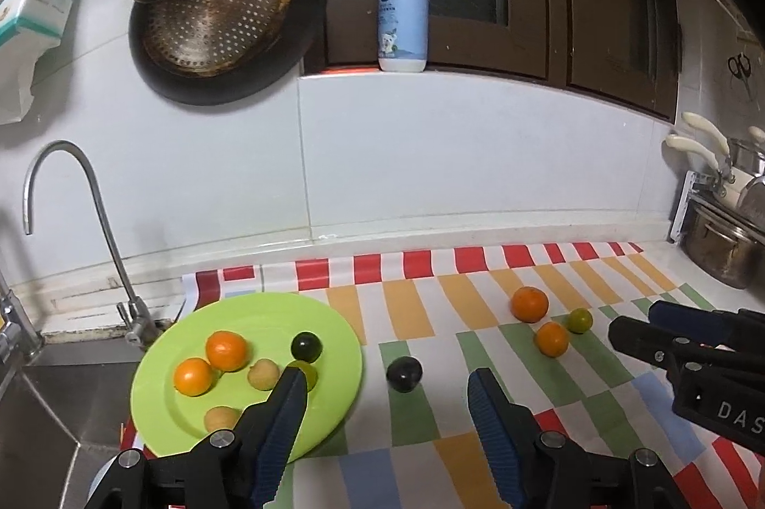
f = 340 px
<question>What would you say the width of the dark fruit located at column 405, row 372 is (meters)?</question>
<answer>0.028 m</answer>
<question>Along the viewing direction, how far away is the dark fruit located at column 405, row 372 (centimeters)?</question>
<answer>26.6 cm</answer>
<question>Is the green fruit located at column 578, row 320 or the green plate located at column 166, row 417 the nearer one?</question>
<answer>the green plate</answer>
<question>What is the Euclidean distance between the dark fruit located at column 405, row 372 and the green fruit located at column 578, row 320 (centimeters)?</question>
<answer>20.2 cm</answer>
